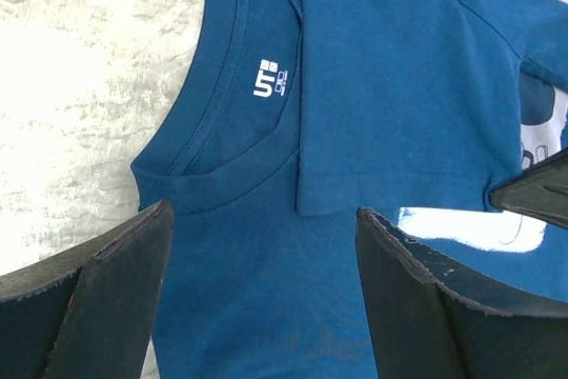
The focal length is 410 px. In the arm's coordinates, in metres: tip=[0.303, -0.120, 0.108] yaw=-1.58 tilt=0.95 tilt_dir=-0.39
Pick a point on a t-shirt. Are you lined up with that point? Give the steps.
T-shirt: at (366, 50)
Going straight down, the gripper lands at: (195, 193)
Offset right in the image ≈ 0.112 m
Offset up in the image ≈ 0.091 m
Image right, in the arm's axes = (cos(yaw), sin(yaw)) = (cos(-1.58), sin(-1.58)) = (-0.009, -1.000)
Image up, in the arm's axes = (-sin(yaw), cos(yaw)) = (1.000, -0.009)
Move = offset right · image right + offset up · image up = 0.112 · (-0.009, -1.000) + 0.091 · (1.000, -0.009) = (0.090, -0.113) m
Goal = tip + move = (0.303, -0.120) + (0.090, -0.113) = (0.393, -0.233) m
Length of the move = √(0.090² + (-0.113)²) = 0.144 m
Lined up (within 0.02 m)? 0.144 ≥ 0.02, so no
